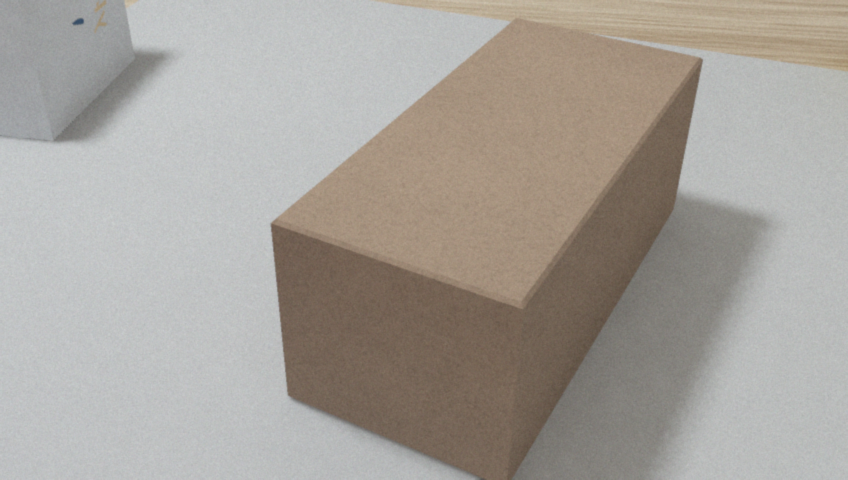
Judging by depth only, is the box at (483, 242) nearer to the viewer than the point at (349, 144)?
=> Yes.
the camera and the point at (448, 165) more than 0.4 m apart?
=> No.
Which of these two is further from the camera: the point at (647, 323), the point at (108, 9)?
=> The point at (108, 9).
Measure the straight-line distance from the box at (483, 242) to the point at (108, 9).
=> 0.208 m.
